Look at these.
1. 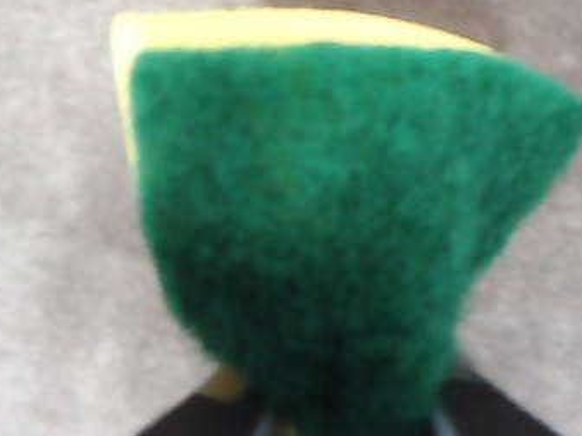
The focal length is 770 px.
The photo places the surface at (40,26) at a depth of 0.131 m.
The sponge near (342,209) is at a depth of 0.095 m.
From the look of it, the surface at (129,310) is 0.137 m from the camera.
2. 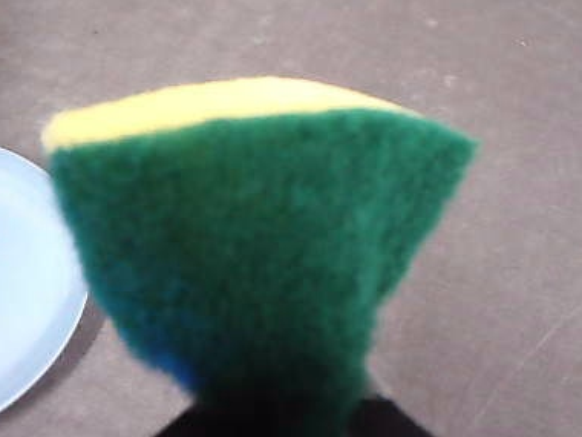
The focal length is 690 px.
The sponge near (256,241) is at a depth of 0.084 m.
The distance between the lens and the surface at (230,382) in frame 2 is 0.091 m.
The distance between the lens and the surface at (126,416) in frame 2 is 0.389 m.
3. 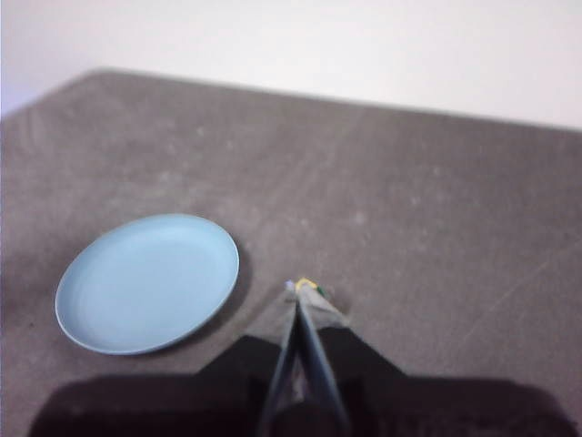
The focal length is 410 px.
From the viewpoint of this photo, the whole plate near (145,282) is 0.480 m away.
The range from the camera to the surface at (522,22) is 0.628 m.
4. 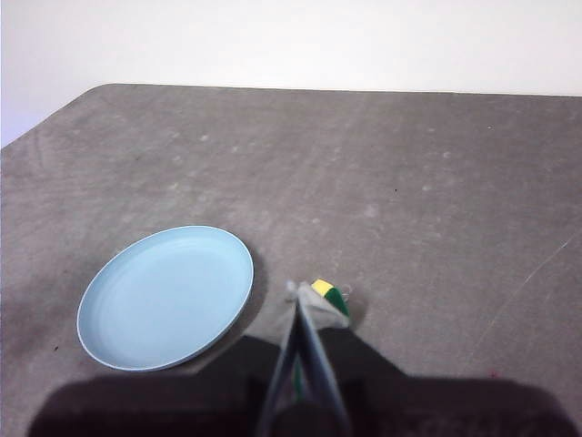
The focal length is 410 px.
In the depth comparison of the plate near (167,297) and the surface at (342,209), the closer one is the plate near (167,297).
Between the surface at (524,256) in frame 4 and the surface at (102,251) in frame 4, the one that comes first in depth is the surface at (524,256) in frame 4.
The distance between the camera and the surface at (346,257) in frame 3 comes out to 0.503 m.
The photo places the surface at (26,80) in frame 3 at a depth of 1.108 m.
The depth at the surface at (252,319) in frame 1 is 0.099 m.
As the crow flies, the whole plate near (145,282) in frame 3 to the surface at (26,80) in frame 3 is 0.948 m.
